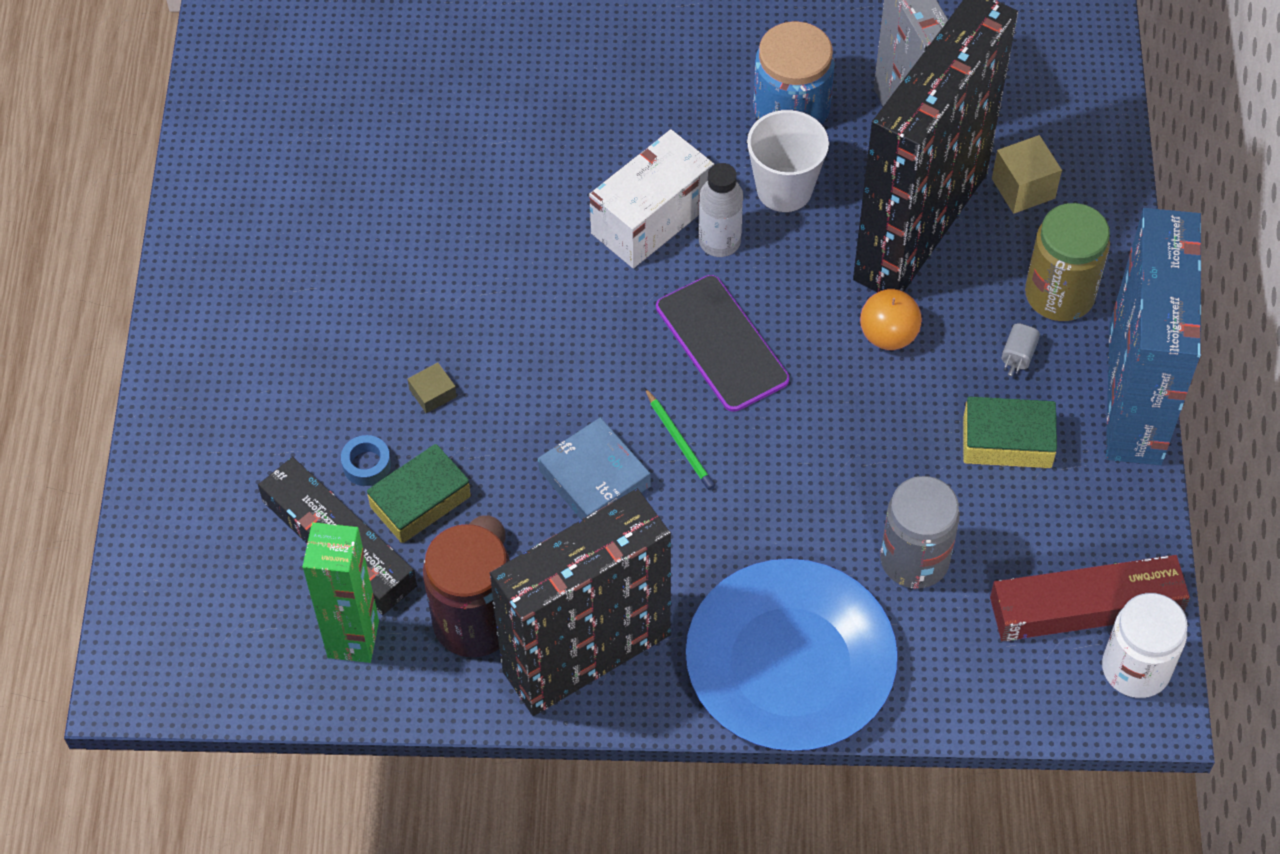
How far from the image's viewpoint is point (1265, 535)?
277.8cm

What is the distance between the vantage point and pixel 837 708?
233.5 cm

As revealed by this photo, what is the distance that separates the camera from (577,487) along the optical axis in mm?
2439

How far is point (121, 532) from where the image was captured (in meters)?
2.448

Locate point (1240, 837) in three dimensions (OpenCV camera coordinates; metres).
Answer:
(0.710, 0.485, 2.875)

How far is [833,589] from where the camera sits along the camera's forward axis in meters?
2.391

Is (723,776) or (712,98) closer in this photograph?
(712,98)

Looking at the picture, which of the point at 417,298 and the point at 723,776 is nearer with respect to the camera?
the point at 417,298

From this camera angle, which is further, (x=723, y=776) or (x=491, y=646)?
(x=723, y=776)

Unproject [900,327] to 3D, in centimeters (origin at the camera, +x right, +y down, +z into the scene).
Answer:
(26.9, -10.3, 250.8)

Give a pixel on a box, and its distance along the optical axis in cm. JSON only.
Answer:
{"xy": [593, 469], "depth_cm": 244.9}

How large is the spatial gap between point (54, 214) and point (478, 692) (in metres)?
1.548

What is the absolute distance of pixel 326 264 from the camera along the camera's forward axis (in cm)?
261.4

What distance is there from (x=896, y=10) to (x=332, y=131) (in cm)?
63.8

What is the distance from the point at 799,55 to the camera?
8.609 ft

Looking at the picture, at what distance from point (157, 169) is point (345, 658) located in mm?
645

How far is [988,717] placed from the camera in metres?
2.337

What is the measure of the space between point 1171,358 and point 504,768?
1.193 metres
